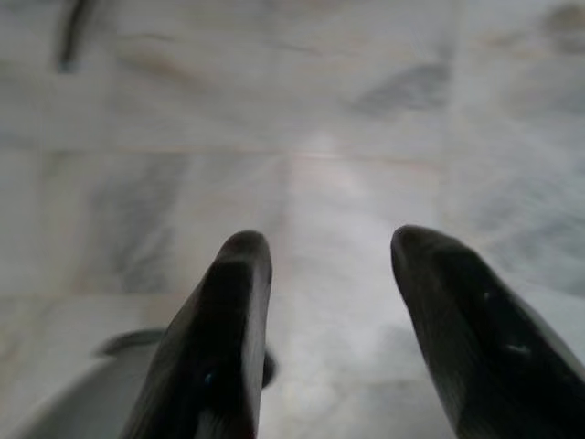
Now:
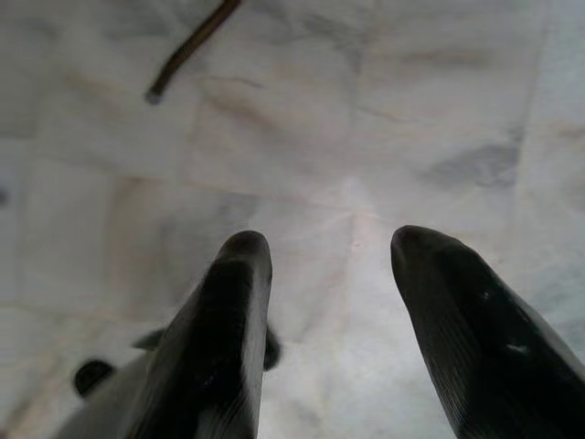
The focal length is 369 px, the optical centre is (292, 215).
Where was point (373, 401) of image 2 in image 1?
[334, 339]
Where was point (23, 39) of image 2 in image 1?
out of view
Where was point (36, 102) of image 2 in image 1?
out of view
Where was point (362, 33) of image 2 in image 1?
out of view
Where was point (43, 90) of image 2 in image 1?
out of view
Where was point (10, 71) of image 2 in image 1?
out of view
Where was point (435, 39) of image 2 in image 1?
out of view
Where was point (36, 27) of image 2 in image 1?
out of view
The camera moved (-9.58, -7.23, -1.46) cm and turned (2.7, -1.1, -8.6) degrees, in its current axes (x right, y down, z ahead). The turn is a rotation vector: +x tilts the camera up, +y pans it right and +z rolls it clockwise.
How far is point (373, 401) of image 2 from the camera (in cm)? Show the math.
Same point in image 1: (334, 339)
Lens distortion: small
With the camera's turn undone = (334, 339) rotated by (-2.7, 1.1, 8.6) degrees = (321, 364)
Disparity in x = 321 − 373 = -52 px
Pixels from centre = 321 − 292 = 29 px
Depth = (focal length × move right − pixels from centre × move ahead) / disparity = (369 × (-9.58) − 29 × (-1.46)) / (-52) = (-3535.02 − (-42.34)) / (-52) = -3492.68 / (-52) = 67.2 cm
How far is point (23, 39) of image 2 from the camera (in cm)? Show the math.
Same point in image 1: out of view, so can't triangulate
Estimated depth ≈ 88.5 cm
